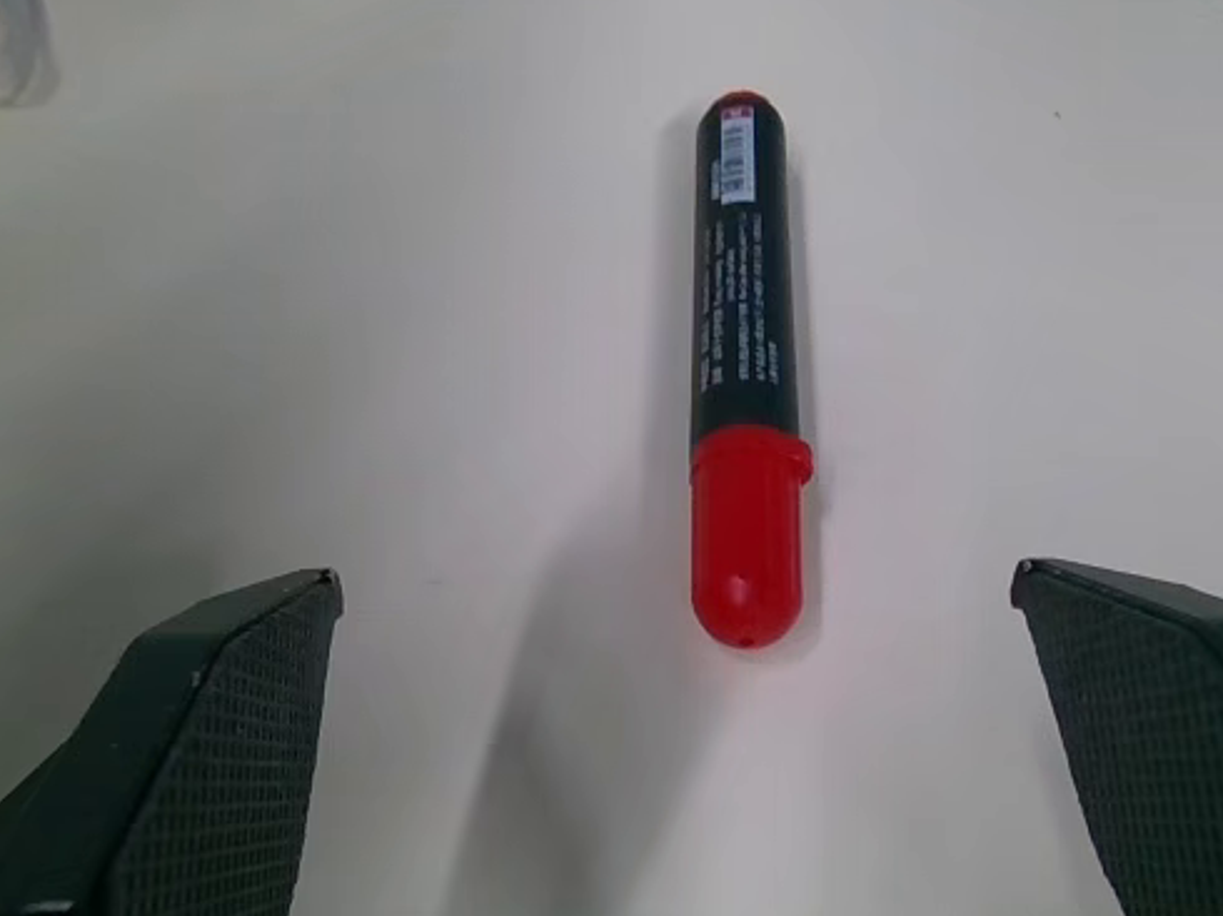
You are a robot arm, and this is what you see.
[request] I'd like to know the width of the marker. Answer in centimeters. Reply in plain English.
[reply] The estimated width of the marker is 1.6 cm.
[request] In this picture, how far from the camera is the marker? Answer in centimeters. Reply in plain English.
[reply] In camera coordinates, the marker has a depth of 14.7 cm.
